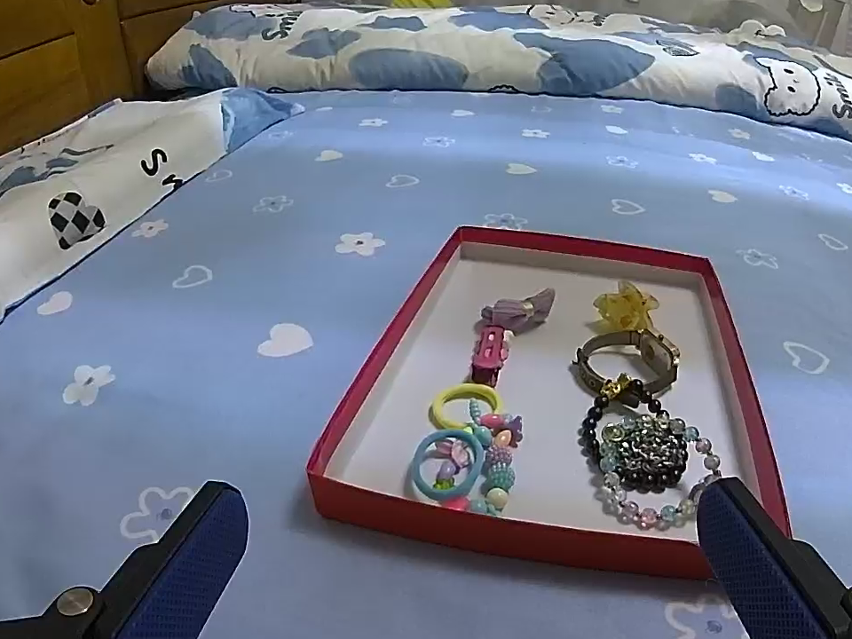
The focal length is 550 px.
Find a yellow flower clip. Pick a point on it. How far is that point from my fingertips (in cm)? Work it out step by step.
Where the fingertips would meet: pixel (471, 471), depth ~ 13.1 cm
Yellow flower clip: pixel (629, 306), depth ~ 35.6 cm
Forward = object depth - fingertip depth = 35.6 - 13.1 = 22.5 cm
Right of the fingertips ~ 10.4 cm
Down from the fingertips ~ -4.9 cm
Distance = sqrt(forward**2 + right**2 + down**2) = sqrt(22.5**2 + 10.4**2 + (-4.9)**2) = 25.3 cm
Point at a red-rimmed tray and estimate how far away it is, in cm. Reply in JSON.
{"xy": [367, 395], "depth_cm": 28.9}
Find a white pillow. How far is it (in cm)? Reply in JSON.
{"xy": [30, 217], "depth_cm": 41.2}
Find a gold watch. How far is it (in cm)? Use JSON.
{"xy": [629, 355], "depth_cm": 34.5}
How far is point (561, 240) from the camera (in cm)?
43.6
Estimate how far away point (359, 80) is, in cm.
95.0
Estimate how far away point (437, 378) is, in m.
0.322
